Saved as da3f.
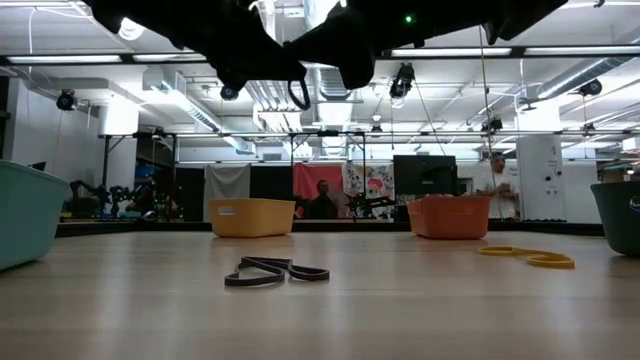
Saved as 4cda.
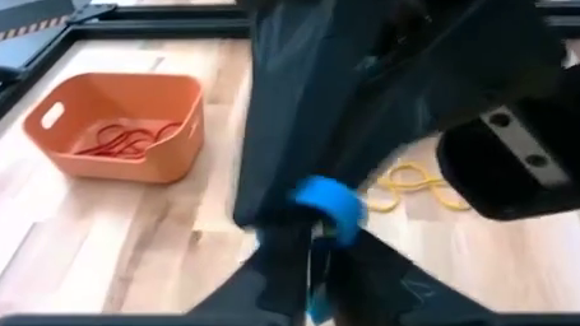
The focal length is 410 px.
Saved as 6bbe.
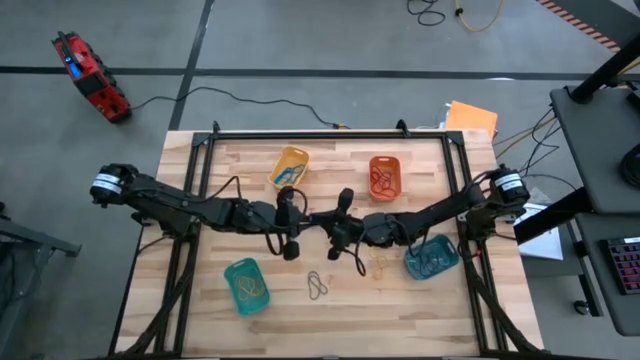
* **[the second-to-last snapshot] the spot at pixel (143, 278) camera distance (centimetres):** 31.2
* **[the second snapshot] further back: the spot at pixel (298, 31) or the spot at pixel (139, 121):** spot at pixel (139, 121)
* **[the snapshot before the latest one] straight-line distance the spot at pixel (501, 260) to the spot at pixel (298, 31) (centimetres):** 28.8
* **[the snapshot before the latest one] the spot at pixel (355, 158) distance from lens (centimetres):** 7.9
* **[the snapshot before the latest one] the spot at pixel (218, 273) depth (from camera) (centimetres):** 31.2
